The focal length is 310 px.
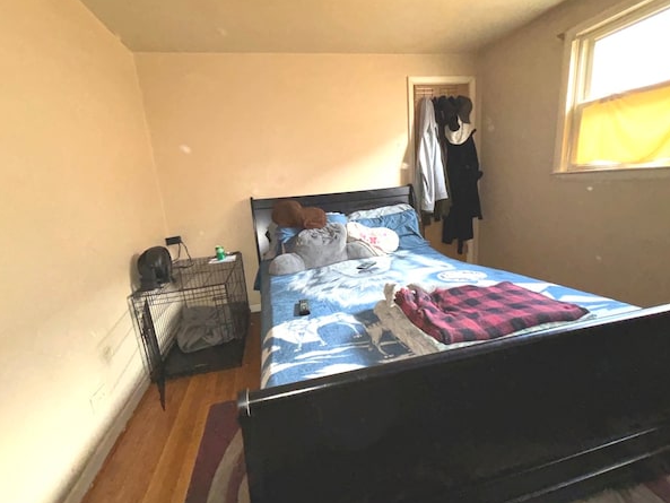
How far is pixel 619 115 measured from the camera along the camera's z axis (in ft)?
6.43

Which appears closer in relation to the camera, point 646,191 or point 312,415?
point 312,415

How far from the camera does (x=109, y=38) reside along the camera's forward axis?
205cm

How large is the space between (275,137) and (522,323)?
243cm

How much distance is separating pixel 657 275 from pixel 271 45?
308cm

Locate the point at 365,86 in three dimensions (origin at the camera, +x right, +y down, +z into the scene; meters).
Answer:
(0.28, -1.53, 2.83)

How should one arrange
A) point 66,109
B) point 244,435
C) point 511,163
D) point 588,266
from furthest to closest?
point 511,163 > point 588,266 > point 66,109 > point 244,435

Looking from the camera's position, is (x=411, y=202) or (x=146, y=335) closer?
(x=146, y=335)

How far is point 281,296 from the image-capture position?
1.79 m

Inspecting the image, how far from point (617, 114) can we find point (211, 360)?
317 centimetres

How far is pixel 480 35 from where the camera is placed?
2.58m

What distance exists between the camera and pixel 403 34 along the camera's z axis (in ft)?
7.98

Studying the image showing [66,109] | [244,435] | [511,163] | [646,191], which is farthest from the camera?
[511,163]

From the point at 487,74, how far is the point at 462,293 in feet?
8.49

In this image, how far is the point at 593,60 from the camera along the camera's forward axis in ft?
6.91

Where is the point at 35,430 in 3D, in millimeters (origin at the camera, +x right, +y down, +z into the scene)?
(-1123, 668, 1156)

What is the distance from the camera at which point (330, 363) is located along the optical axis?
107 centimetres

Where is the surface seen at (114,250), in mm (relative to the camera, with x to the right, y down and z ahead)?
(-1331, -8, 1848)

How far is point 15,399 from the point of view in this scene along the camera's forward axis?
1.08 metres

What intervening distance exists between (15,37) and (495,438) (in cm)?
229

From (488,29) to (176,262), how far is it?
323 centimetres

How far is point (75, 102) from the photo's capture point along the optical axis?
5.28 feet

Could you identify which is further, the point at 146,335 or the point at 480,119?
the point at 480,119
